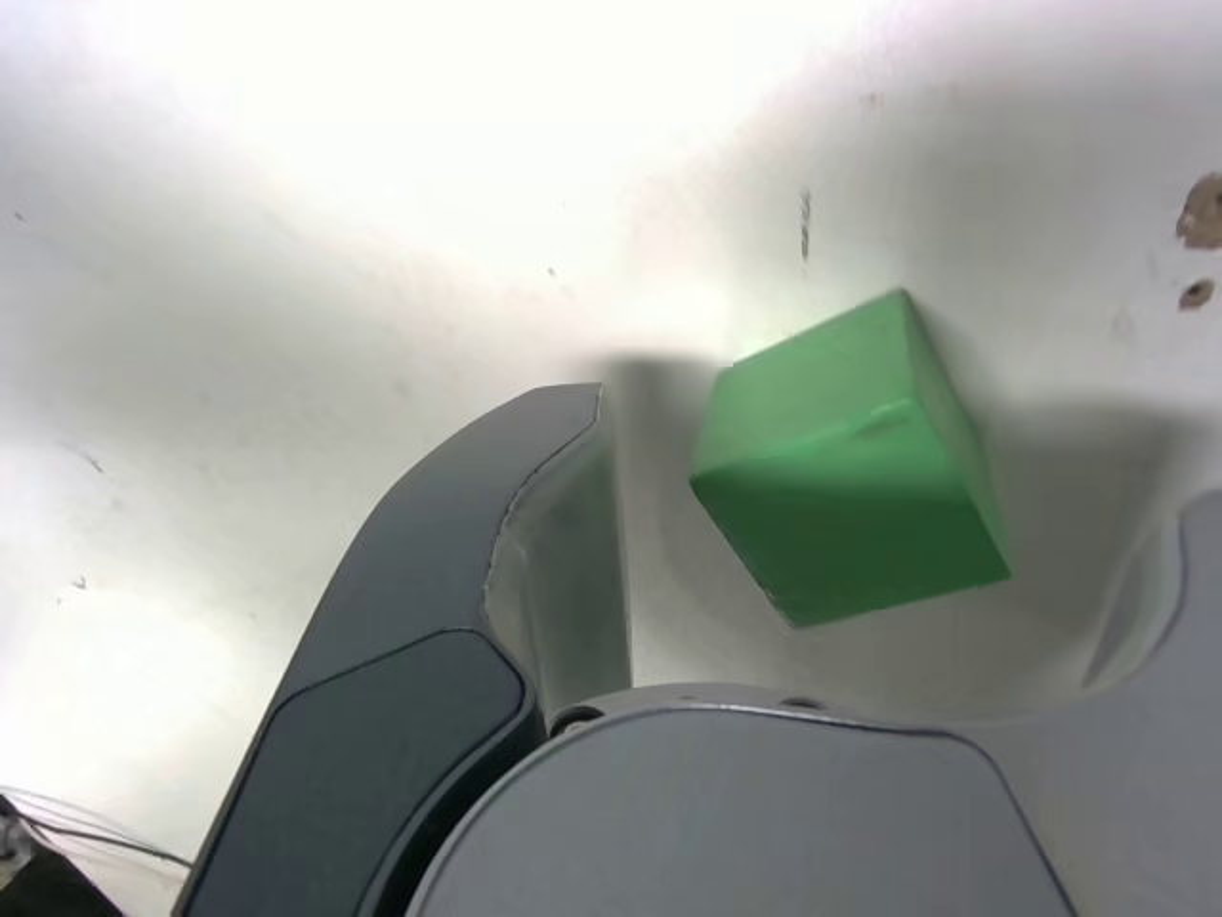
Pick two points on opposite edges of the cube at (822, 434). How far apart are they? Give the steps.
True size ≈ 5.4 cm
Edges: (779, 342), (901, 604)
Size in the image = √((901 − 779)² + (604 − 342)²) = 289 px
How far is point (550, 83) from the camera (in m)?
0.134
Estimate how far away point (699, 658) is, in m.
0.213
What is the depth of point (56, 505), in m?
0.257
